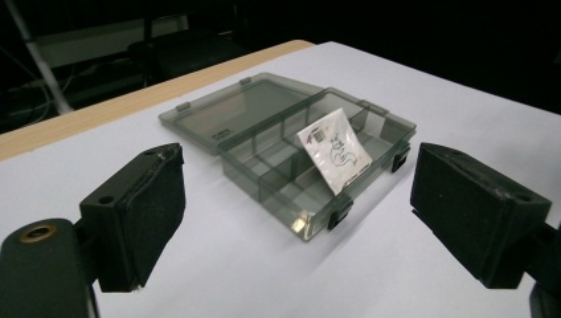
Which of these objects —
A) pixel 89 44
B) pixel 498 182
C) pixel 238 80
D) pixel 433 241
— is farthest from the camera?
pixel 89 44

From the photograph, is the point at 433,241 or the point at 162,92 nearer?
the point at 433,241

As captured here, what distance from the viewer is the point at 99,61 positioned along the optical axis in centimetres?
181.4

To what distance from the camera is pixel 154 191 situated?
7.7cm

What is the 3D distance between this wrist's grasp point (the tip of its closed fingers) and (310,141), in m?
0.191

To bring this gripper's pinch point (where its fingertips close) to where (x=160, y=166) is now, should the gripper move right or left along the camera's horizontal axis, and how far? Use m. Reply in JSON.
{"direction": "left", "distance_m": 0.044}

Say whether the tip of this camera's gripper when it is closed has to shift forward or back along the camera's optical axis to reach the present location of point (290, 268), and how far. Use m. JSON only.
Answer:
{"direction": "forward", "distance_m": 0.131}

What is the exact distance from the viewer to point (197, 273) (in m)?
0.236

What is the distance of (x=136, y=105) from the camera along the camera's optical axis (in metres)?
0.457

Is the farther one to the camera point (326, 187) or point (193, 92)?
point (193, 92)

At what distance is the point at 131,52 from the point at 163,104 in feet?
2.786

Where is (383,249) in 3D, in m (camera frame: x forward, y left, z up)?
(0.259, -0.093, -0.082)

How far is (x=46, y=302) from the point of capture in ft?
0.151

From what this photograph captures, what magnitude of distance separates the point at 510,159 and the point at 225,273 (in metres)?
0.376

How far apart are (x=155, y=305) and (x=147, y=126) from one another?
245 mm

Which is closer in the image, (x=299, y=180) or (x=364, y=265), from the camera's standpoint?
(x=364, y=265)

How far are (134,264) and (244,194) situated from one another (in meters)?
0.235

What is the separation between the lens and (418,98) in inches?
18.77

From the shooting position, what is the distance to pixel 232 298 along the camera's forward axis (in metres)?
0.221

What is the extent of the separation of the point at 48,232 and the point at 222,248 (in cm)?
20.3

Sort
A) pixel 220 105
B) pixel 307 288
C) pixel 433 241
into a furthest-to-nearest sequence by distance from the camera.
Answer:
pixel 220 105 > pixel 433 241 > pixel 307 288

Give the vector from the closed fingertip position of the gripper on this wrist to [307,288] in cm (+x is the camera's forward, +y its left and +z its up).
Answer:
(11.9, -1.2, -10.2)

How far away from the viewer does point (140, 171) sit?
0.253 feet

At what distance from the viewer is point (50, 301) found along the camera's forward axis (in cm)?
4.6

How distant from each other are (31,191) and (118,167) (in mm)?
82

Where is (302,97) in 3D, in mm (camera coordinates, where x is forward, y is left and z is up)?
(438, -33, 94)

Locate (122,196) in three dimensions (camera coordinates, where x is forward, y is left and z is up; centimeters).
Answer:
(6.6, 3.6, -0.9)
